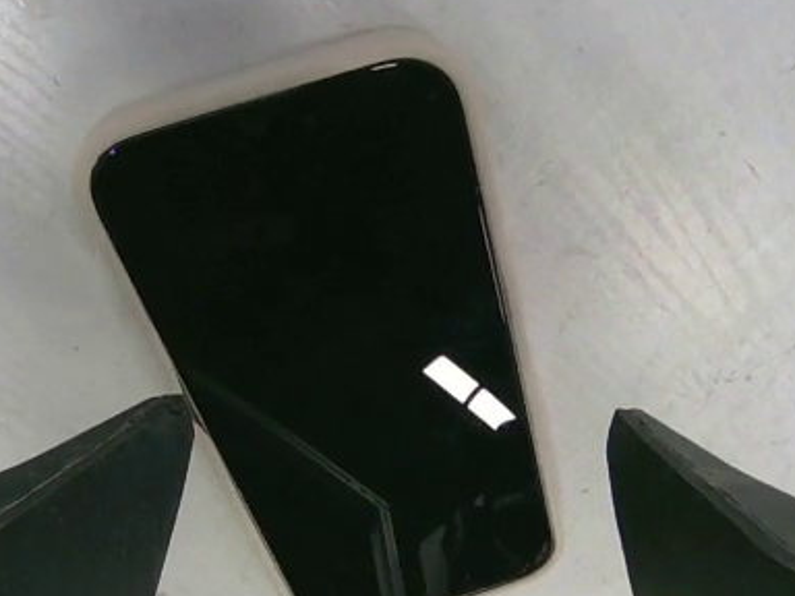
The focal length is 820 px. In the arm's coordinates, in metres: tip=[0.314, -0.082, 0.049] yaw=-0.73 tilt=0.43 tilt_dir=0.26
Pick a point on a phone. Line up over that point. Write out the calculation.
Phone: at (299, 236)
Spot straight below the gripper: (364, 330)
Gap right in the picture ≈ -0.013 m
Gap up in the picture ≈ 0.023 m
Picture right, in the arm's axes = (cos(yaw), sin(yaw)) = (cos(-0.73), sin(-0.73)) = (0.745, -0.667)
Picture up, in the arm's axes = (-sin(yaw), cos(yaw)) = (0.667, 0.745)
Move = gap right × picture right + gap up × picture up = -0.013 × (0.745, -0.667) + 0.023 × (0.667, 0.745) = (0.006, 0.026) m
New position = tip + move = (0.314, -0.082) + (0.006, 0.026) = (0.320, -0.056) m
Length of the move = √(0.006² + 0.026²) = 0.027 m
Lined up to begin with (within 0.02 m)? 0.027 ≥ 0.02, so no
